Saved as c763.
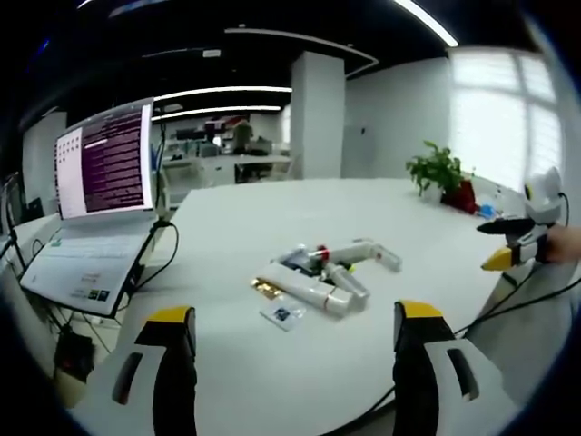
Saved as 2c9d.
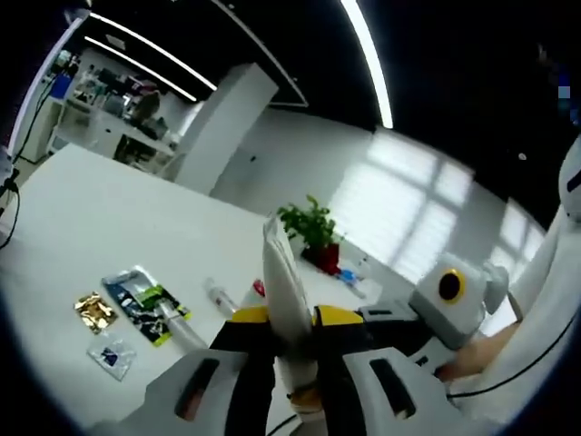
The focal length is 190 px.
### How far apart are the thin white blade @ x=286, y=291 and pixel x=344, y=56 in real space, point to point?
approx. 115.5 inches

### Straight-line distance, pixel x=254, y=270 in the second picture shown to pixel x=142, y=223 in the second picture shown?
approx. 16.1 inches

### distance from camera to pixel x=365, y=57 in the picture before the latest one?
approx. 94.6 inches

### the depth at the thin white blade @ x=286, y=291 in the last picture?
approx. 3.3 inches

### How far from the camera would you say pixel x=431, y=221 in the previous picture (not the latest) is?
approx. 26.4 inches

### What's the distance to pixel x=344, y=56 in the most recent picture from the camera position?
approx. 74.3 inches

